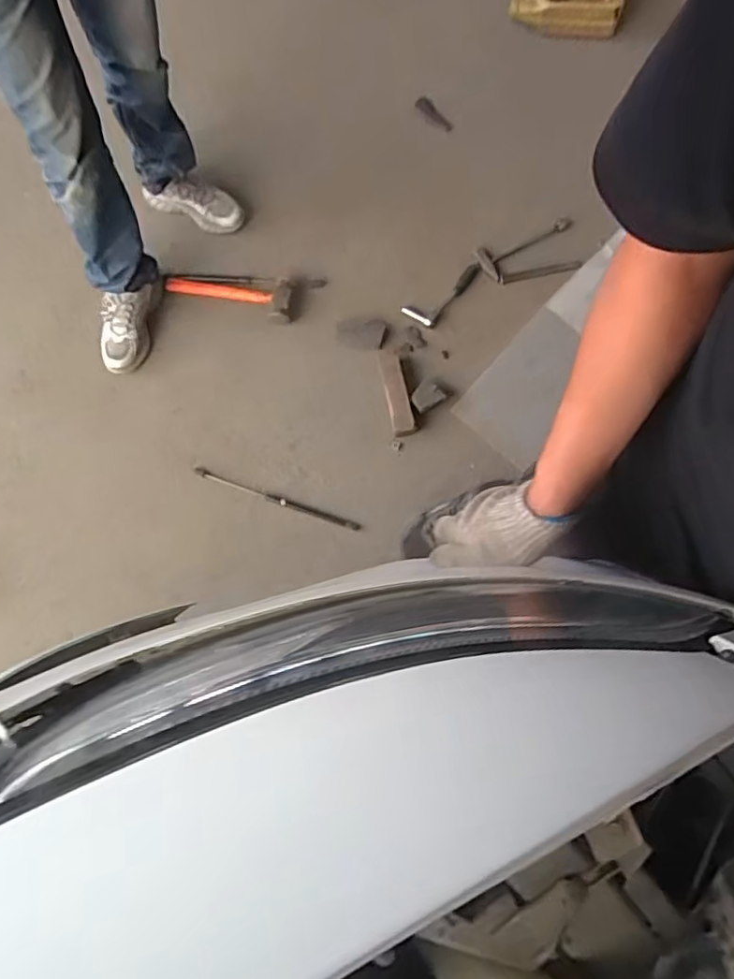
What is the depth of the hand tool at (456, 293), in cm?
143.1
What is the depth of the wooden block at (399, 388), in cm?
134.4
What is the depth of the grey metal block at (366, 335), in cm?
139.2
